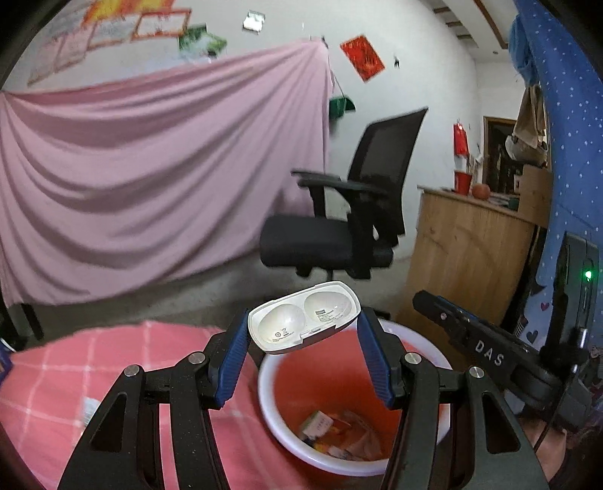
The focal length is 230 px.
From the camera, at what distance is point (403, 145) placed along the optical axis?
0.61m

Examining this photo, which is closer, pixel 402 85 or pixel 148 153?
pixel 148 153

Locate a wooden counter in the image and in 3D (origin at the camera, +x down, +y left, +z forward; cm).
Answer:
(464, 256), at (0.6, -48.9, 57.8)

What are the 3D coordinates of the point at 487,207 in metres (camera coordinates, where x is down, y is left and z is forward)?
(-0.133, -0.521, 0.490)

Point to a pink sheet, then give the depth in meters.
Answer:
(151,170), 0.749 meters

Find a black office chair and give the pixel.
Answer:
(351,234)

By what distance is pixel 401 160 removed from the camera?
0.61 metres

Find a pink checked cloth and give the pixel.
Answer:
(49,381)

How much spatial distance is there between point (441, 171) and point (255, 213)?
1952 mm

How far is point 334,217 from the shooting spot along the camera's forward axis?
1.38 metres

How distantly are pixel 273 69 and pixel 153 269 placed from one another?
3.630ft

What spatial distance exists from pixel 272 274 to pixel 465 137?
2.57m

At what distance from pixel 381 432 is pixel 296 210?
102.8 centimetres

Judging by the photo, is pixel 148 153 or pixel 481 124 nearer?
pixel 148 153

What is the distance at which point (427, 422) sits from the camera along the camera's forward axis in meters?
0.04

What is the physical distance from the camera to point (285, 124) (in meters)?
0.99

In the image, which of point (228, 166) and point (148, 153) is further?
point (228, 166)

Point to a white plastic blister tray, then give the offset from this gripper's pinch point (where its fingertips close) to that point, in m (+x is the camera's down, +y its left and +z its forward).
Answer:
(302, 319), offset (-0.003, 0.000, -0.020)

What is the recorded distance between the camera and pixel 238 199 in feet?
3.29

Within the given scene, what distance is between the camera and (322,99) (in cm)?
101.7

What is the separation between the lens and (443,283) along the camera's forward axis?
0.65m

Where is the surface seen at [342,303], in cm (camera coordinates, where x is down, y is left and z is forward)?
(2.6, -2.1, 11.8)
